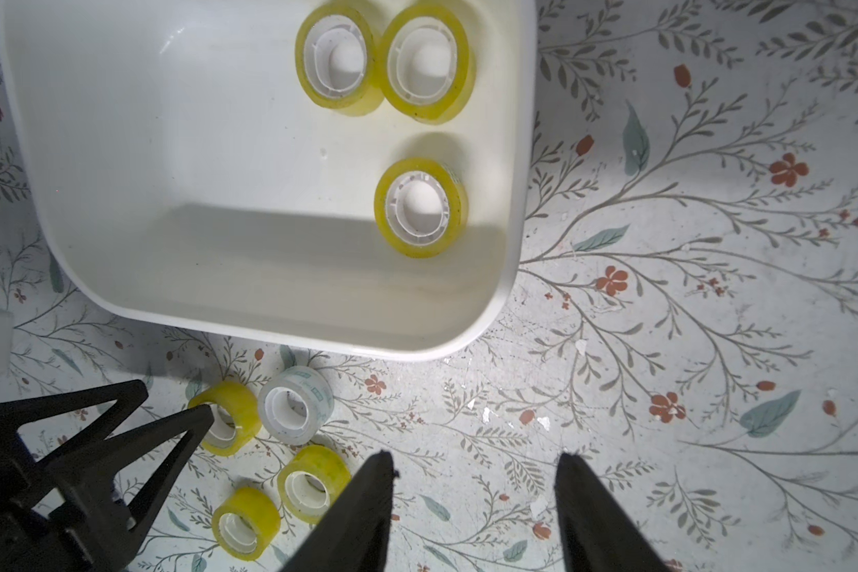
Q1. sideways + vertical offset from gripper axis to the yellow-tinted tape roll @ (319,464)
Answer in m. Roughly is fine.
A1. Go 0.12 m to the left and 0.14 m down.

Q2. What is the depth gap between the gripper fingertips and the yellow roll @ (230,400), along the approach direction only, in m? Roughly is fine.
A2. Estimated 0.12 m.

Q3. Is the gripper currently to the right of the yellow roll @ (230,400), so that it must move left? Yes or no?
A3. Yes.

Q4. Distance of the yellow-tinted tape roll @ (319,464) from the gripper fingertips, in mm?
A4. approx 205 mm

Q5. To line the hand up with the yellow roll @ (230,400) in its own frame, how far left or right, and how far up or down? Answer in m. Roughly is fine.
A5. In gripper coordinates, pointing the fingers straight at the yellow roll @ (230,400) calls for a shift of 0.18 m to the left and 0.10 m down.

